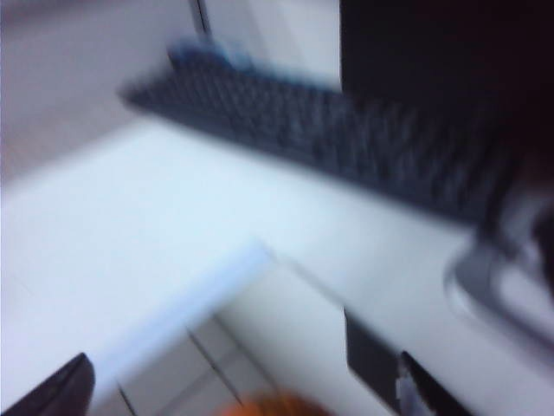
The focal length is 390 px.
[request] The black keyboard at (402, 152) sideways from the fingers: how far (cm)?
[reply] Right: 10.4 cm.
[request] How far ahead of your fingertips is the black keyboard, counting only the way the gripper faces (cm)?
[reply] 24.2 cm.
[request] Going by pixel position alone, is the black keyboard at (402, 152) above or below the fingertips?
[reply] Above.
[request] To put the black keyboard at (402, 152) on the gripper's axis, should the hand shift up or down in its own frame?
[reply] Down.
